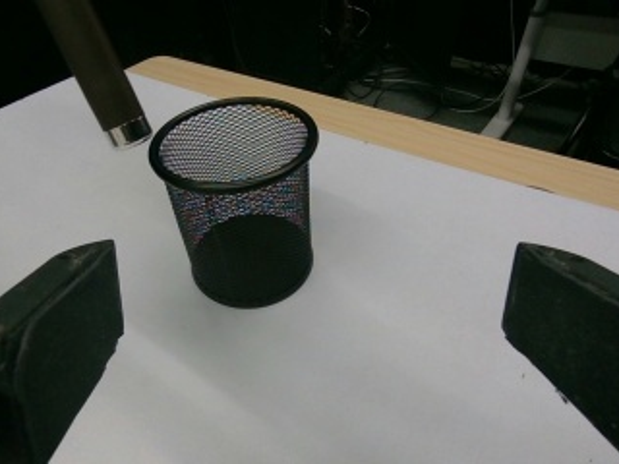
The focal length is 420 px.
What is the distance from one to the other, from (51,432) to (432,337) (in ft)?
0.712

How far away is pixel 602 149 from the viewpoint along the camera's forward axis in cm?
81.6

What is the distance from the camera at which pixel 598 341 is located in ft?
0.238

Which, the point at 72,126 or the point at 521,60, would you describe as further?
the point at 521,60

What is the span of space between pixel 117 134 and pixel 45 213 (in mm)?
223

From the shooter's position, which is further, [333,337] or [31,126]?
[31,126]

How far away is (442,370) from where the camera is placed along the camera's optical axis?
0.231m

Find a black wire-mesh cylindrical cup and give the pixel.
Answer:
(240, 198)

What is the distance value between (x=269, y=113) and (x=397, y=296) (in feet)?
0.449

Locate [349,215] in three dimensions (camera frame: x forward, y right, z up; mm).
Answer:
(321, 29, 12)

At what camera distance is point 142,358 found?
0.773 feet

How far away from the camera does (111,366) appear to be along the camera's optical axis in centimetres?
23.1

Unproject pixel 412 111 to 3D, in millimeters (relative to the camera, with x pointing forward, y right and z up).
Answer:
(1666, 397, 469)

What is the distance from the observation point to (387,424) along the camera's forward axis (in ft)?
0.689

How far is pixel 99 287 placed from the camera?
0.243 ft

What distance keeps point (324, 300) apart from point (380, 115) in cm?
27.8

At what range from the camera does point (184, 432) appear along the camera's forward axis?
0.676 ft

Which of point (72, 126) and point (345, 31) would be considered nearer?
point (72, 126)
